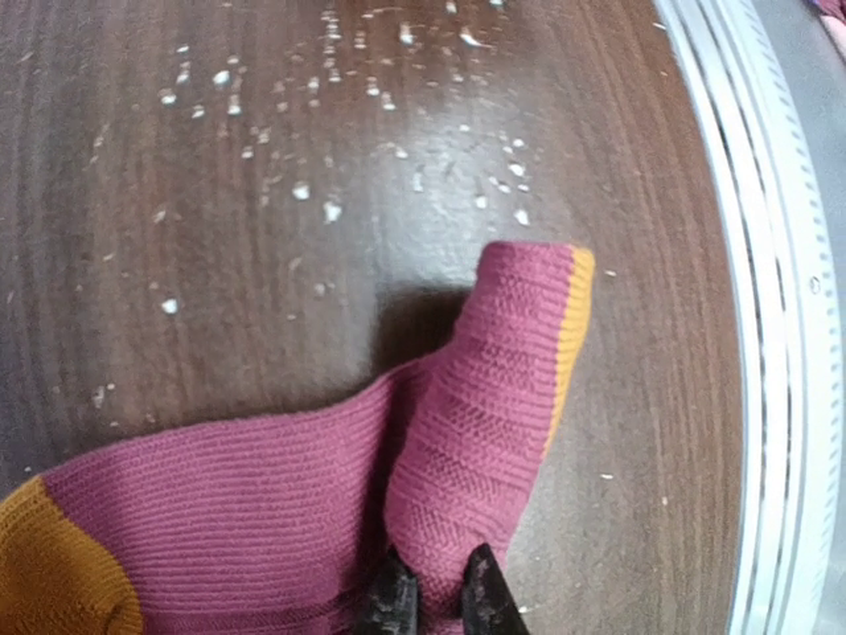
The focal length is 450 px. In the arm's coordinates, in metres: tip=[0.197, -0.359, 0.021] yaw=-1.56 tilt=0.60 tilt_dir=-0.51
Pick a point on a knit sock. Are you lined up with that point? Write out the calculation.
Knit sock: pixel (225, 525)
Going straight down, the gripper lands at: (420, 538)
Gap right in the image ≈ -0.047 m
Gap up in the image ≈ 0.012 m
Image right, in the arm's axes = (cos(yaw), sin(yaw)) = (cos(-1.56), sin(-1.56)) = (0.011, -1.000)
Image up, in the arm's axes = (-sin(yaw), cos(yaw)) = (1.000, 0.011)
Move = gap right · image right + gap up · image up = -0.047 · (0.011, -1.000) + 0.012 · (1.000, 0.011) = (0.011, 0.047) m
Goal = tip + move = (0.197, -0.359) + (0.011, 0.047) = (0.208, -0.312) m
Distance to move = √(0.011² + 0.047²) = 0.048 m
Lined up (within 0.02 m)? 0.048 ≥ 0.02, so no
